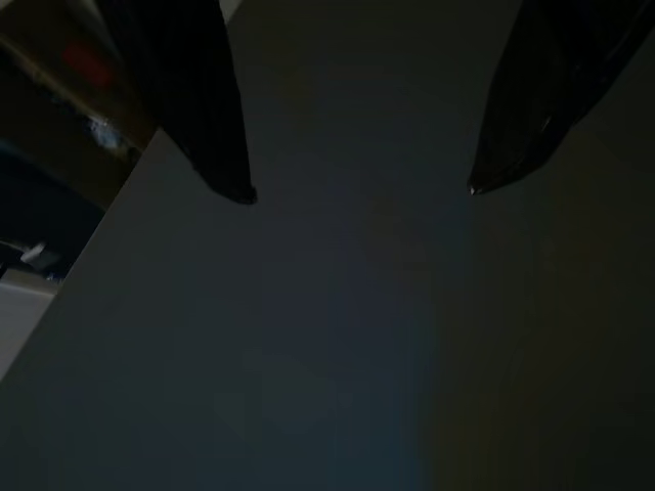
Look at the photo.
Input: Distance between the point at (52, 134) and the point at (128, 125) please
Use cm. A rough figure will do. Leave out the unit.
Output: 20
Input: Distance between the point at (397, 451) and the point at (307, 335) please
Use cm. A rough figure will do. Leave out the unit.
Output: 7
Input: Distance between the point at (262, 425) and the point at (524, 116) please
Use cm. A rough figure will do. Leave out the unit.
Output: 17
